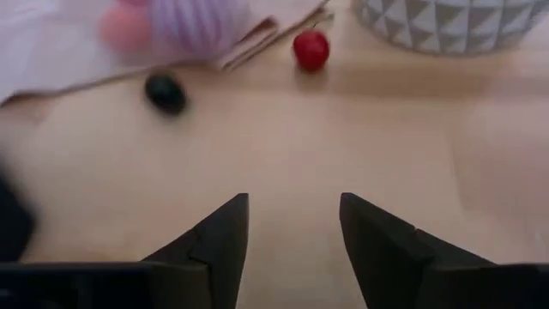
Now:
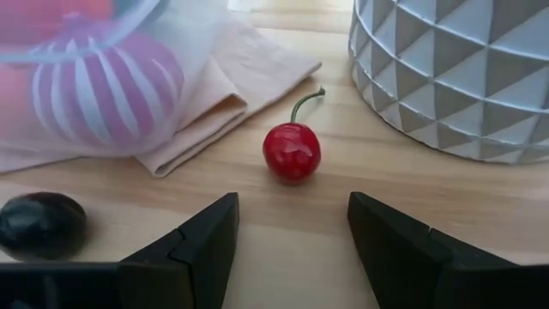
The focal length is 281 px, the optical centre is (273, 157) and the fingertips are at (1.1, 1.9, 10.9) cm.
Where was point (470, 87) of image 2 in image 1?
out of view
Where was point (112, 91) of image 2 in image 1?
[201, 7]
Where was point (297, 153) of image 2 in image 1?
[314, 49]
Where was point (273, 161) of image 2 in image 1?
[298, 55]
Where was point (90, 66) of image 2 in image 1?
out of view
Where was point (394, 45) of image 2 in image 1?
out of view
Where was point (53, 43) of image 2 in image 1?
out of view
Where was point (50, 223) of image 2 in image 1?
[169, 91]
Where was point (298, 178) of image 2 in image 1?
[315, 68]
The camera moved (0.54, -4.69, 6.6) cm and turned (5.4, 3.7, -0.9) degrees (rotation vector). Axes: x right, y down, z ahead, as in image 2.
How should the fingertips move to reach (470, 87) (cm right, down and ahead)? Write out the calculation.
Match in image 1: out of view, so can't triangulate
Depth by eye ≈ 9.8 cm
Right of the camera = (x − centre x) × depth ÷ focal length = (470 − 273) × 9.8 ÷ 281 = 6.9 cm
Down from the camera = (y − centre y) × depth ÷ focal length = (87 − 157) × 9.8 ÷ 281 = -2.4 cm
Offset = (right, down, depth) − fingertips = (6.9, -2.4, 9.8) − (1.1, 1.9, 10.9) = (5.8, -4.3, -1.1) cm
Is that point where the fingertips would close? no
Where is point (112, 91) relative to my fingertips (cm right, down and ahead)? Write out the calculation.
Match in image 1: (201, 7)
Lens distortion: small
With the camera's turn undone = (201, 7) rotated by (-5.4, -3.7, 0.9) degrees = (187, 36)
Shift in x = 187 − 112 = 75 px
Pixels from centre = 187 − 273 = -86 px
Depth = (focal length × move right − pixels from centre × move ahead) ÷ shift = (281 × 0.54 − (-86) × 6.6) ÷ 75 = (151.74 − (-567.6)) ÷ 75 = 719.34 ÷ 75 = 9.6 cm
Right of the camera = (x − centre x) × depth ÷ focal length = (112 − 273) × 9.6 ÷ 281 = -5.5 cm
Down from the camera = (y − centre y) × depth ÷ focal length = (91 − 157) × 9.6 ÷ 281 = -2.3 cm
Offset = (right, down, depth) − fingertips = (-5.5, -2.3, 9.6) − (1.1, 1.9, 10.9) = (-6.6, -4.2, -1.3) cm
Is that point where the fingertips would close? no
